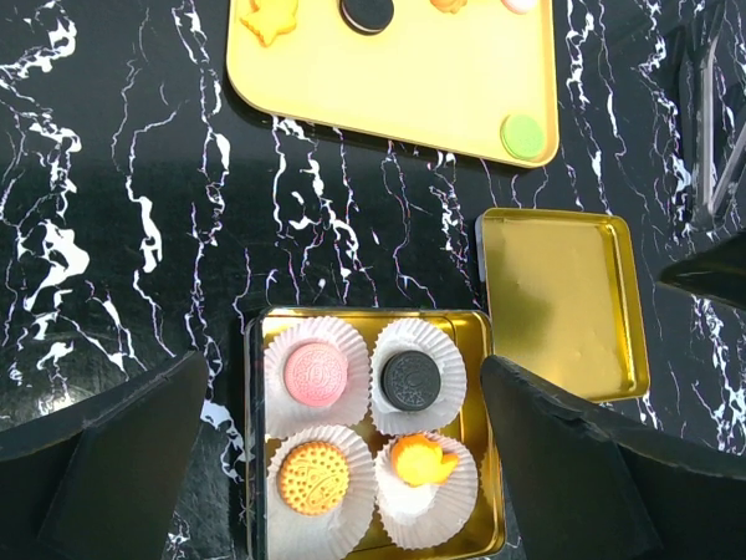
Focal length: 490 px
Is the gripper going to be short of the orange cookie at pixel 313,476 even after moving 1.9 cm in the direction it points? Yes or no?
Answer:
yes
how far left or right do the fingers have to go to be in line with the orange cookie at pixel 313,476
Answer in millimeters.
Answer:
left 22 mm
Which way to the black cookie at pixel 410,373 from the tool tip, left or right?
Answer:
right
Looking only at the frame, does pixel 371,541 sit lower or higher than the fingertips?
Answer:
lower
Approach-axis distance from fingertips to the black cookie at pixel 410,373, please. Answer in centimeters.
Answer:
11.4 cm
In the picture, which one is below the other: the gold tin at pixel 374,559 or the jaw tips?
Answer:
the gold tin at pixel 374,559
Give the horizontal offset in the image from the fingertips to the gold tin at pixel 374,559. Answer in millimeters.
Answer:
right 19 mm
